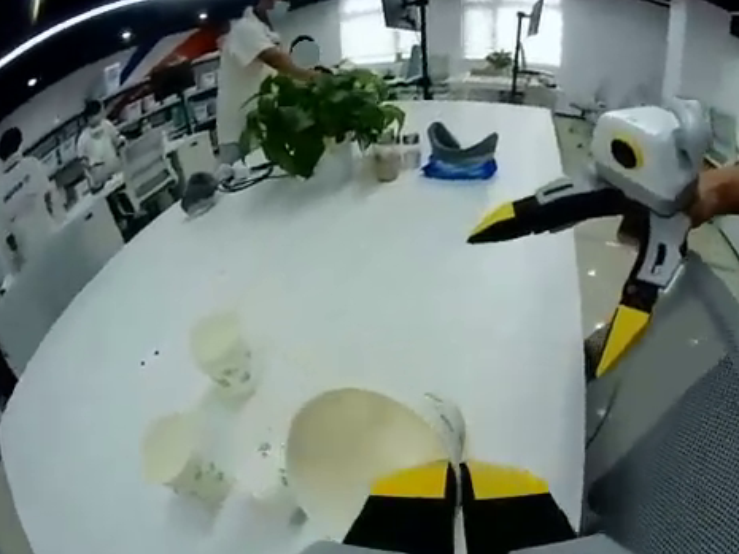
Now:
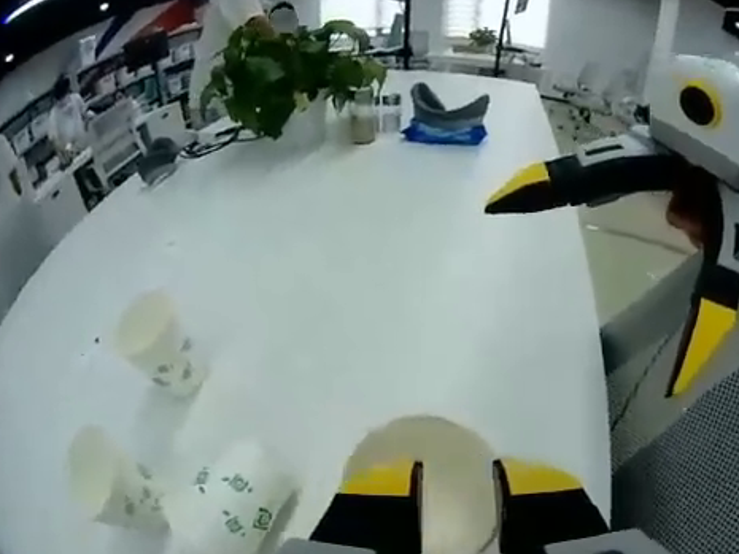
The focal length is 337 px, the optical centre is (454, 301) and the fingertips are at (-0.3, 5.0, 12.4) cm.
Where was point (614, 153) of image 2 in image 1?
[566, 191]
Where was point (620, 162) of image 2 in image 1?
[571, 198]
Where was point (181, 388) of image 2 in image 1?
[242, 388]
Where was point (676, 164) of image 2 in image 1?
[618, 196]
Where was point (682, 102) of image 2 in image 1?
[612, 151]
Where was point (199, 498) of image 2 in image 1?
[260, 478]
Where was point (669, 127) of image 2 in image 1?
[608, 169]
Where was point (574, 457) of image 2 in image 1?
[549, 457]
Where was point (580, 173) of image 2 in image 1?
[539, 210]
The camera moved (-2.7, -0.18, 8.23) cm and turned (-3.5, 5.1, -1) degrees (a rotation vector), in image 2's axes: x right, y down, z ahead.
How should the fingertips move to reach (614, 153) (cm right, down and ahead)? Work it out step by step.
Same point in image 1: (566, 191)
Lens distortion: too large to triangulate
Estimated depth ≈ 18.8 cm
Right of the camera ≈ 10.5 cm
Down from the camera ≈ -9.8 cm
Offset = (right, down, depth) - fingertips = (10.5, -9.8, 18.8) - (-0.3, 5.0, 12.4) = (10.8, -14.8, 6.4) cm
Between the fingers? no
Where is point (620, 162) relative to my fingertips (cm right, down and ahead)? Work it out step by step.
Same point in image 1: (571, 198)
Lens distortion: too large to triangulate
Estimated depth ≈ 18.5 cm
Right of the camera ≈ 10.8 cm
Down from the camera ≈ -9.0 cm
Offset = (right, down, depth) - fingertips = (10.8, -9.0, 18.5) - (-0.3, 5.0, 12.4) = (11.1, -14.0, 6.1) cm
Between the fingers? no
